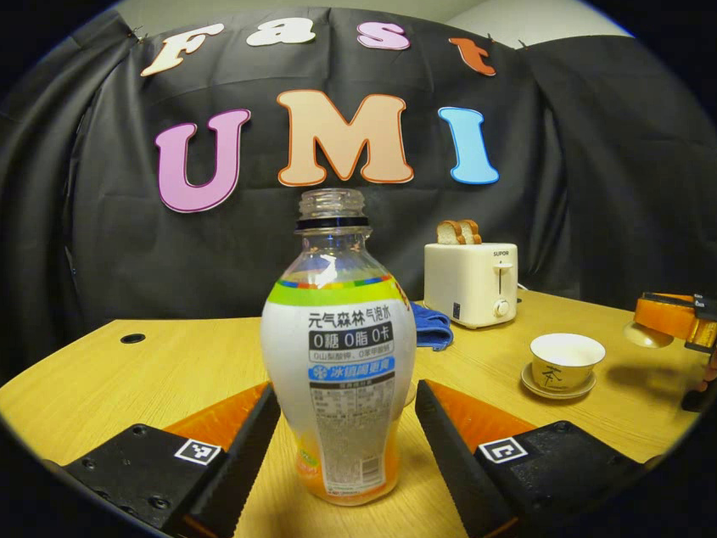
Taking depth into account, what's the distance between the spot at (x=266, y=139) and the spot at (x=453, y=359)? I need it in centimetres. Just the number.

73

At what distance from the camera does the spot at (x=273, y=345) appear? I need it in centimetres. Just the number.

9

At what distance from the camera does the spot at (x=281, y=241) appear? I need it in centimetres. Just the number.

69

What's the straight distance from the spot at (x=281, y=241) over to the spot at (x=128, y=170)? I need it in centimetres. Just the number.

58

